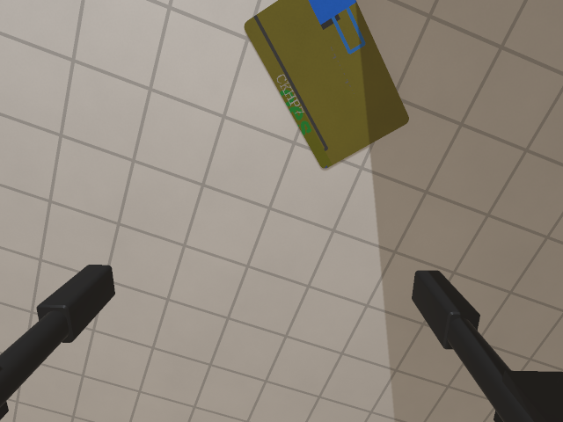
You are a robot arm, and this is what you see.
- How far does the camera sit from the card near <328, 74>? Answer in a sentence.
- From the viewpoint of this photo, the card near <328, 74> is 18.7 centimeters away.
- Depth to pixel <381, 103>, please. Answer in a sentence.
- The z-distance from the camera to pixel <381, 103> is 19.1 centimeters.
- Depth reading at pixel <469, 56>? Answer in a sentence.
- Pixel <469, 56> lies at roughly 18.4 centimeters from the camera.
- How far is pixel <115, 55> to the card near <328, 74>? Answer in a sentence.
- A straight line from pixel <115, 55> to the card near <328, 74> would be 11.0 centimeters long.
- So how far is pixel <59, 138> from pixel <298, 128>? Answer in a sentence.
- Between pixel <59, 138> and pixel <298, 128>, the distance is 13.3 centimeters.
- Pixel <340, 243> — depth? Answer in a sentence.
- The camera sees pixel <340, 243> at a depth of 21.9 centimeters.
- What distance is pixel <115, 55> from the camera at? Answer in a sentence.
- The camera is separated from pixel <115, 55> by 18.5 centimeters.
